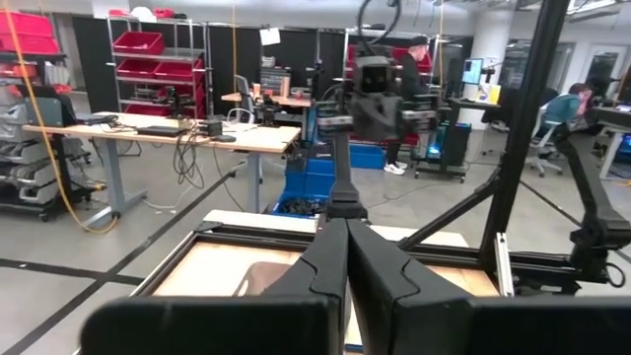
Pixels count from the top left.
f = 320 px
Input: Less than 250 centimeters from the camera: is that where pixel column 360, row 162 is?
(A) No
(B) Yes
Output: (A) No
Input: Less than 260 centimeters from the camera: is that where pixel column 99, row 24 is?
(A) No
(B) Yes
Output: (A) No
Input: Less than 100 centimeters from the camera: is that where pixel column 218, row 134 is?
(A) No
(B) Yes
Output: (A) No
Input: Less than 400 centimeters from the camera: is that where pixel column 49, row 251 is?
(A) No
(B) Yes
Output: (B) Yes
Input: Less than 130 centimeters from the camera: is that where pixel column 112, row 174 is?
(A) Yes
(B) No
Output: (B) No
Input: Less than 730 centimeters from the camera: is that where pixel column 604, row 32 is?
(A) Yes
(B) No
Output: (A) Yes
